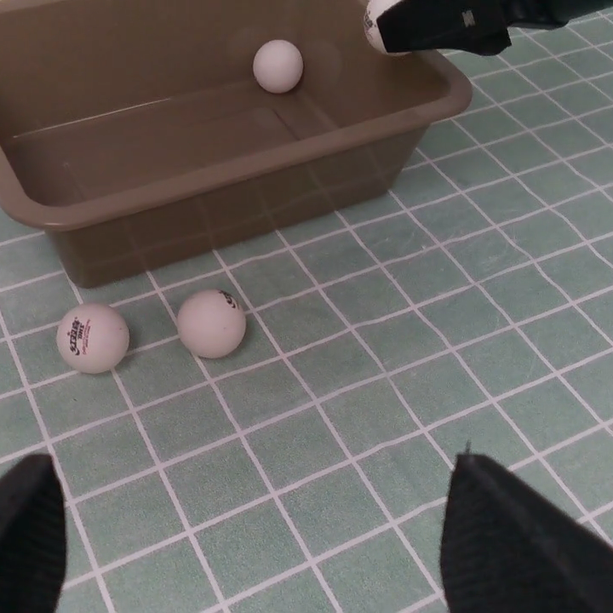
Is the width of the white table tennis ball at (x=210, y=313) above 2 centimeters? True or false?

true

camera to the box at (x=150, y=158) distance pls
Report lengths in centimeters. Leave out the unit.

56.6

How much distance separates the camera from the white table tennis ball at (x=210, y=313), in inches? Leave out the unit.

16.8

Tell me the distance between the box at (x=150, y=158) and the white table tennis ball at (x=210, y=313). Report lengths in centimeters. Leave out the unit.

18.7

